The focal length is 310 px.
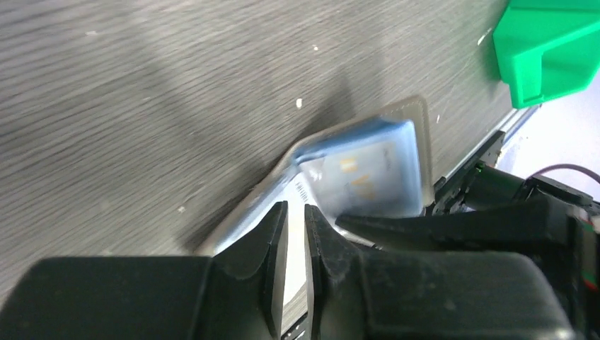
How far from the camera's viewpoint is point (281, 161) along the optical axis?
173mm

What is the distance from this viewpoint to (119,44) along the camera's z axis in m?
0.10

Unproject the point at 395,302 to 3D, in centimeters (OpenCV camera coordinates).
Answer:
(1.0, 1.3, 3.1)

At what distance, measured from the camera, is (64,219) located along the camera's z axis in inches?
4.39

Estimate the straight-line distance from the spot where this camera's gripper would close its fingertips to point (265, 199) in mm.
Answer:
26

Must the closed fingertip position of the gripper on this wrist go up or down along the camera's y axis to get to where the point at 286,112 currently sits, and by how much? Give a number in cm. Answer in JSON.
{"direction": "up", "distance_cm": 4.9}

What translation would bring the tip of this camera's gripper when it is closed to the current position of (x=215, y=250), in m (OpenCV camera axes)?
(-0.041, 0.023, 0.011)

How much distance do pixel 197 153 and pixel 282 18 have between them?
0.237 ft

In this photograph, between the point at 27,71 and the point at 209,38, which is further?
the point at 209,38

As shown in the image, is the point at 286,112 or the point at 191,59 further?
the point at 286,112

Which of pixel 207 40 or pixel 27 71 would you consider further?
pixel 207 40

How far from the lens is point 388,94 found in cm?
22.0

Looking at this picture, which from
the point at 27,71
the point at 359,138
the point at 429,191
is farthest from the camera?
the point at 429,191

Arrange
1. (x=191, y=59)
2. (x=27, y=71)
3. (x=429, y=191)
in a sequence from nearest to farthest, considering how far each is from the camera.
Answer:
(x=27, y=71) → (x=191, y=59) → (x=429, y=191)

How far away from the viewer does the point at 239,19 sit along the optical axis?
126 millimetres

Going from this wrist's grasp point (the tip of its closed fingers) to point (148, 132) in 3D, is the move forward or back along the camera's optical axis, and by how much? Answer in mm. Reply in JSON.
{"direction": "back", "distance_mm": 30}

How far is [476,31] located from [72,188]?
12.73 inches

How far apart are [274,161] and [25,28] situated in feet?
0.37

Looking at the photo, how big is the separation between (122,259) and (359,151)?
0.14 m

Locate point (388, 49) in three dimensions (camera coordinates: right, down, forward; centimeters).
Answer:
(5.8, -7.9, 20.0)

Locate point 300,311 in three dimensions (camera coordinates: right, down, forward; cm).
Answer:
(0.0, 12.2, 26.5)

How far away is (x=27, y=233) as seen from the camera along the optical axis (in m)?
0.10

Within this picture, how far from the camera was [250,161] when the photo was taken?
6.26 inches

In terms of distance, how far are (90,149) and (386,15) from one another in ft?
0.57

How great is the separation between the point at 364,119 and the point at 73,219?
0.14 meters

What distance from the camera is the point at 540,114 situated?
595 mm

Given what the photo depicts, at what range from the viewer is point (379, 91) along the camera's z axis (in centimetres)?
21.1
